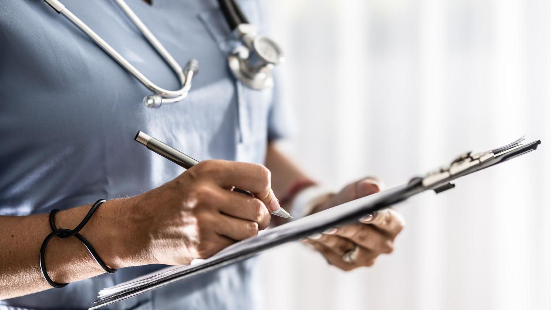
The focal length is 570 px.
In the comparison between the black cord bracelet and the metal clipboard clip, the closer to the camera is the metal clipboard clip.
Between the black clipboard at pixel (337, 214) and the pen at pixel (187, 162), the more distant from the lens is the pen.
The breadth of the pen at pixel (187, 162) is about 8 millimetres.
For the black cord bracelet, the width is 65 millimetres.
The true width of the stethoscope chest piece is 53 millimetres.
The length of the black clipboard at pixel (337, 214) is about 271 millimetres.
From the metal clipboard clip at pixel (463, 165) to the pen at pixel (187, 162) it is 176 millimetres.
